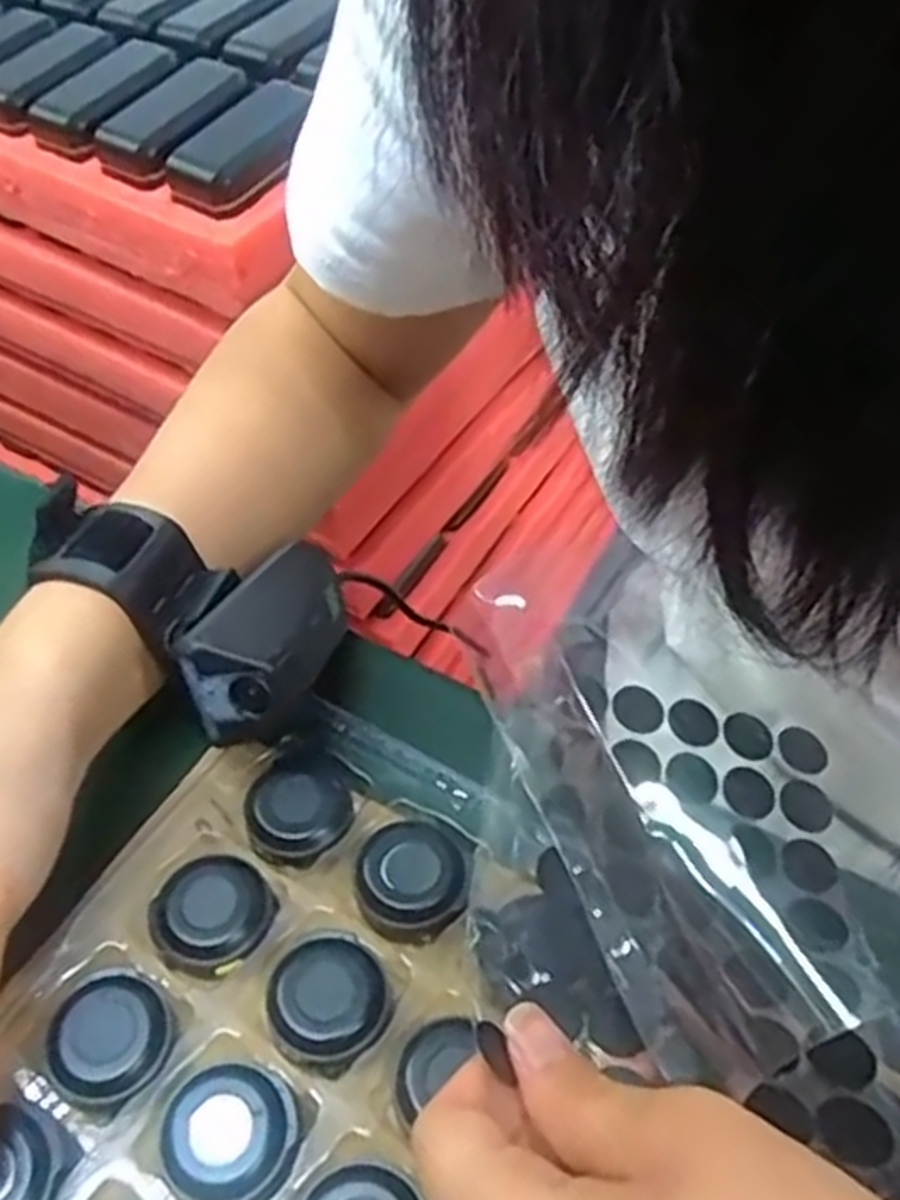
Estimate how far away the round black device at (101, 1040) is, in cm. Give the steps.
Endpoints: (109, 974), (108, 1106)
Real size ≈ 3.1 cm
Apparent size = √((109 - 108)² + (1106 - 974)²) = 132 px
Focal length ≈ 1020 px
Distance from the camera = focal length × real size / apparent size = 1020 × 3.1 / 132 = 24.0 cm
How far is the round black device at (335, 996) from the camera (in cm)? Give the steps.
Endpoints: (328, 935), (328, 1073)
Real size ≈ 3.3 cm
Apparent size = 1073 - 935 = 138 px
Distance from the camera = focal length × real size / apparent size = 1020 × 3.3 / 138 = 24.4 cm
